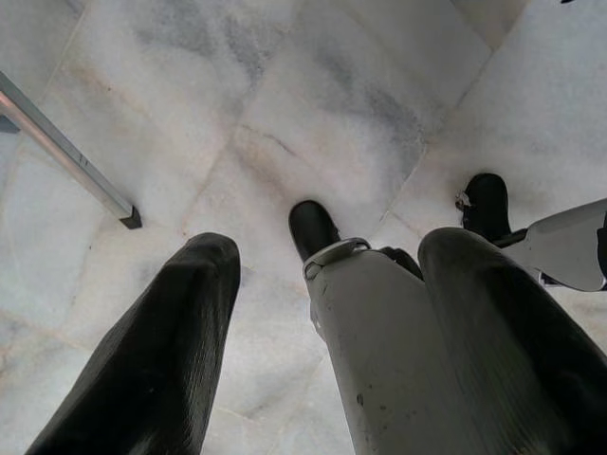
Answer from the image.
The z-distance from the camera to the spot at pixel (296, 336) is 0.658m.
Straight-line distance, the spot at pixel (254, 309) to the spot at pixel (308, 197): 0.209m.
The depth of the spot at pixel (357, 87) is 0.609m.
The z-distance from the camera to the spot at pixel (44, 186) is 0.609m.
